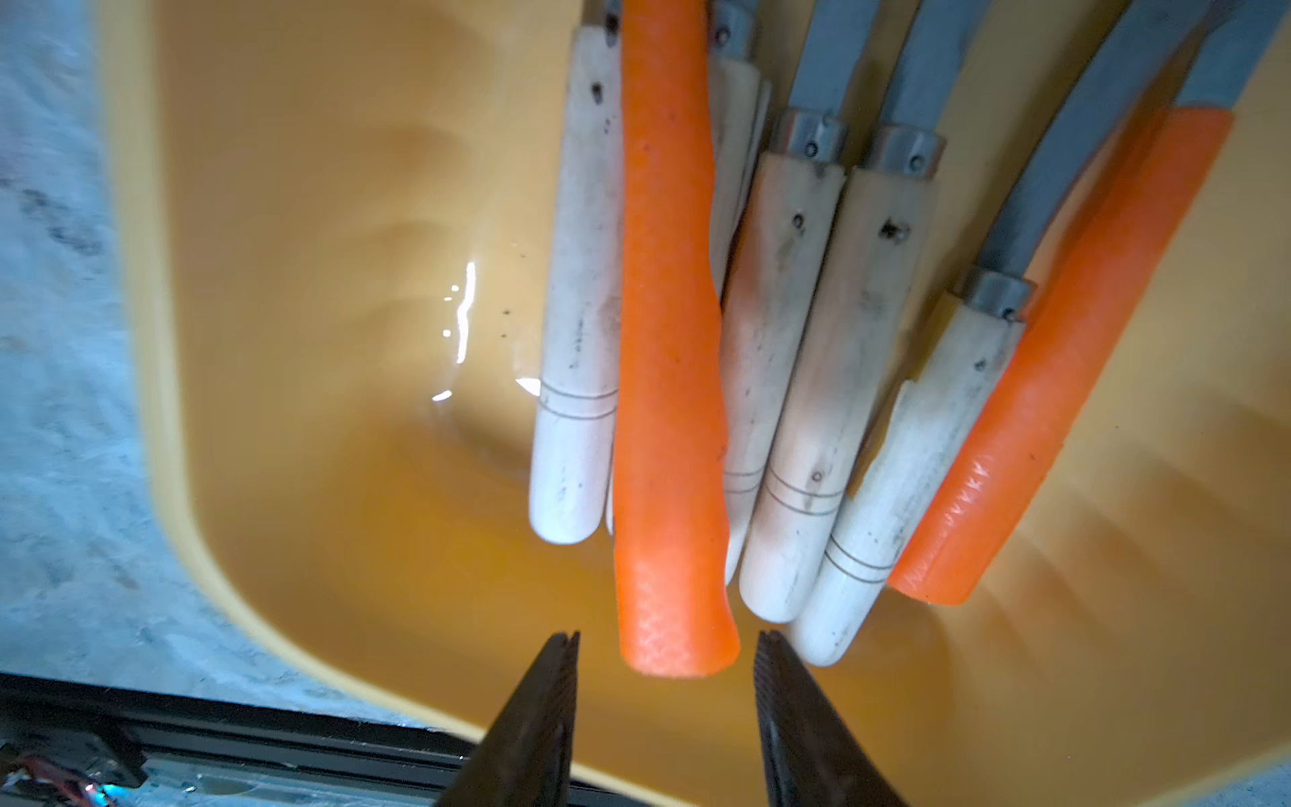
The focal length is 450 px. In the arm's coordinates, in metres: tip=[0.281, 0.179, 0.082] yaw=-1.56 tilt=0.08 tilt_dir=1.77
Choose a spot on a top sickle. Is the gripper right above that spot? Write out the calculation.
Top sickle: pixel (668, 348)
Spot straight below the gripper: (665, 591)
Gap right in the picture ~ -0.001 m
Gap up in the picture ~ 0.053 m
Picture right, in the arm's axes = (cos(yaw), sin(yaw)) = (cos(-1.56), sin(-1.56)) = (0.011, -1.000)
Picture up, in the arm's axes = (-sin(yaw), cos(yaw)) = (1.000, 0.011)
Move = gap right * picture right + gap up * picture up = -0.001 * (0.011, -1.000) + 0.053 * (1.000, 0.011) = (0.053, 0.002) m
Target = tip + move = (0.281, 0.179) + (0.053, 0.002) = (0.334, 0.181) m
Length of the move = sqrt(0.053**2 + 0.002**2) = 0.053 m
Lined up (within 0.02 m)? 0.053 >= 0.02, so no
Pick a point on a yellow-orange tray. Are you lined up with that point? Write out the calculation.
Yellow-orange tray: pixel (280, 419)
Spot straight below the gripper: (665, 591)
Gap right in the picture ~ -0.086 m
Gap up in the picture ~ 0.039 m
Picture right, in the arm's axes = (cos(yaw), sin(yaw)) = (cos(-1.56), sin(-1.56)) = (0.011, -1.000)
Picture up, in the arm's axes = (-sin(yaw), cos(yaw)) = (1.000, 0.011)
Move = gap right * picture right + gap up * picture up = -0.086 * (0.011, -1.000) + 0.039 * (1.000, 0.011) = (0.038, 0.086) m
Target = tip + move = (0.281, 0.179) + (0.038, 0.086) = (0.319, 0.265) m
Length of the move = sqrt(0.038**2 + 0.086**2) = 0.094 m
Lined up (within 0.02 m)? 0.094 >= 0.02, so no
